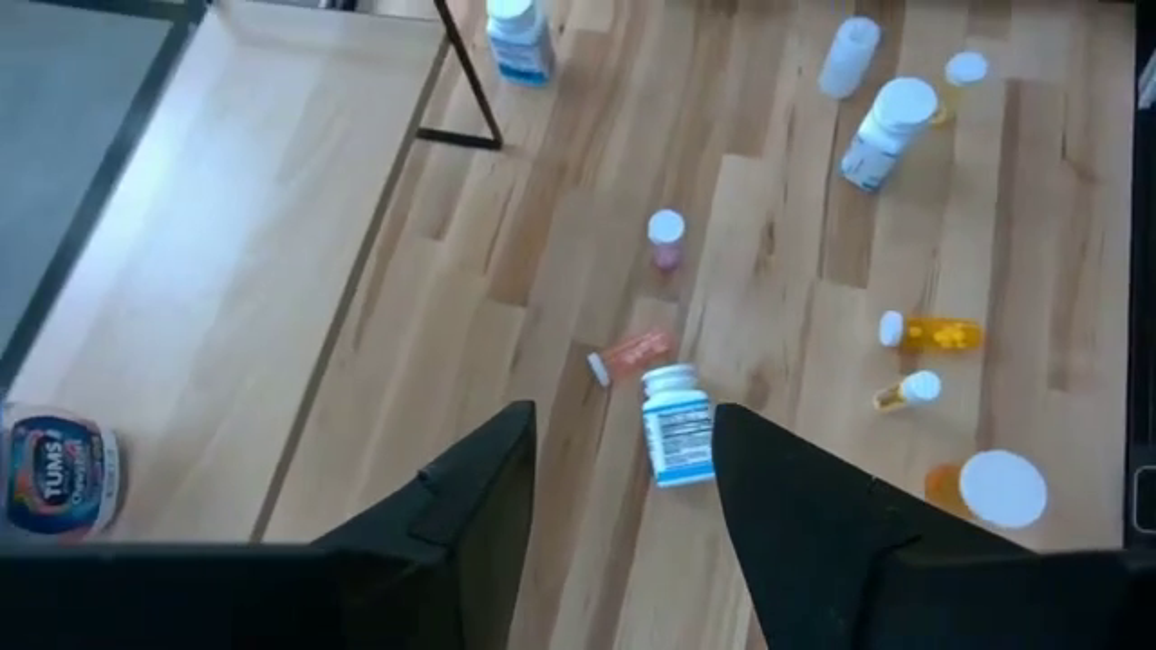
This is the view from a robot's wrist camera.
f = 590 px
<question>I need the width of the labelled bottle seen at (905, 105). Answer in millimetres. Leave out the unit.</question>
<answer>38</answer>
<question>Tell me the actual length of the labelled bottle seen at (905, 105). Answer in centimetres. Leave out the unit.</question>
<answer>8.6</answer>
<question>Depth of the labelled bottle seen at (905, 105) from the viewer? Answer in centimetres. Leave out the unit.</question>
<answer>41.1</answer>
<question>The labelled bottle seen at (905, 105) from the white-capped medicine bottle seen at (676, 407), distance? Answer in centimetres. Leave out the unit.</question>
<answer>26.9</answer>
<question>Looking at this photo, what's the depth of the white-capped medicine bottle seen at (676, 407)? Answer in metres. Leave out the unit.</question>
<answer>0.416</answer>
